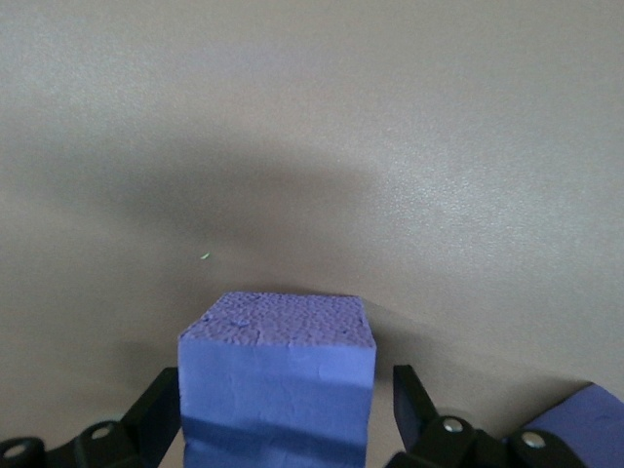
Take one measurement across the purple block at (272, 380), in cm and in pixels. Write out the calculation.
Real size ≈ 5.7 cm
Edges: (179, 380), (372, 380)
Size in the image = 372 − 179 = 193 px
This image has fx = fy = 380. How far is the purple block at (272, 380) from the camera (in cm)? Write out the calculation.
Distance from the camera = focal length × real size ÷ size in the image = 380 × 5.7 ÷ 193 = 11.2 cm
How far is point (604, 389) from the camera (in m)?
0.165
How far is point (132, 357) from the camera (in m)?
0.176
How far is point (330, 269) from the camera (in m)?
0.167
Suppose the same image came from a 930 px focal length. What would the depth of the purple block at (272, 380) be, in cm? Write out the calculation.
Distance from the camera = focal length × real size ÷ size in the image = 930 × 5.7 ÷ 193 = 27.5 cm
